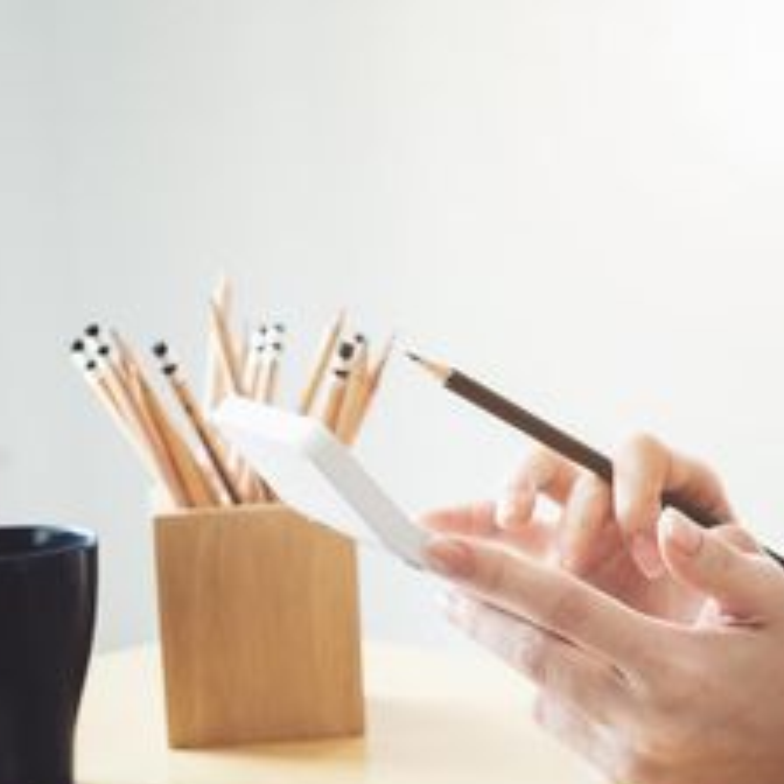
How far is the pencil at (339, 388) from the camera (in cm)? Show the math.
Edges: (358, 333), (326, 427)
Physical size across the line of sight ≈ 5.4 cm
Size in pixels = sqrt((358 - 326)^2 + (427 - 333)^2) = 99 px
Focal length ≈ 2080 px
Distance from the camera = focal length * physical size / size in pixels = 2080 * 5.4 / 99 = 113.5 cm
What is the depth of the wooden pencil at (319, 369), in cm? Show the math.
Edges: (342, 312), (300, 413)
Physical size across the line of sight ≈ 6.2 cm
Size in pixels = sqrt((342 - 300)^2 + (413 - 312)^2) = 109 px
Distance from the camera = focal length * physical size / size in pixels = 2080 * 6.2 / 109 = 118.3 cm
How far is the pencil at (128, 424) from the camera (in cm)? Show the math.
Edges: (78, 334), (180, 507)
Physical size across the line of sight ≈ 10.7 cm
Size in pixels = sqrt((180 - 78)^2 + (507 - 334)^2) = 201 px
Distance from the camera = focal length * physical size / size in pixels = 2080 * 10.7 / 201 = 110.7 cm
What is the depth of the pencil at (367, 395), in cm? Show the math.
Edges: (387, 336), (345, 443)
Physical size across the line of sight ≈ 6.4 cm
Size in pixels = sqrt((387 - 345)^2 + (443 - 336)^2) = 115 px
Distance from the camera = focal length * physical size / size in pixels = 2080 * 6.4 / 115 = 115.8 cm
